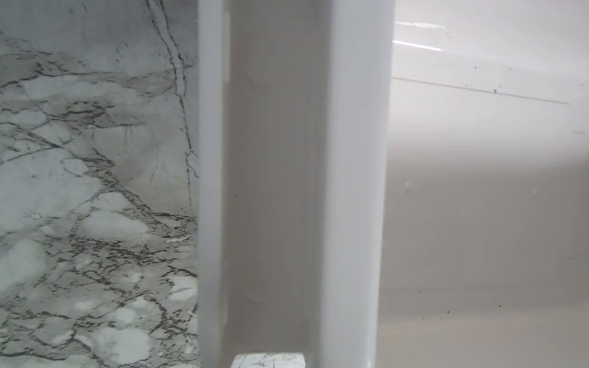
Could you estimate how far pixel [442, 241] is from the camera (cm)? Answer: The camera is 26.3 centimetres from pixel [442, 241].
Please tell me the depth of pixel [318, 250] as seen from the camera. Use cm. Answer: I'd estimate 7.1 centimetres.
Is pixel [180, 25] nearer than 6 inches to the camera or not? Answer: No.
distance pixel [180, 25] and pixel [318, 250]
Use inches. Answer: About 7.8 inches.
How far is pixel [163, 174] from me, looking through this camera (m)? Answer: 0.230 metres.
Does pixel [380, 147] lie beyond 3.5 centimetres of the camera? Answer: Yes.
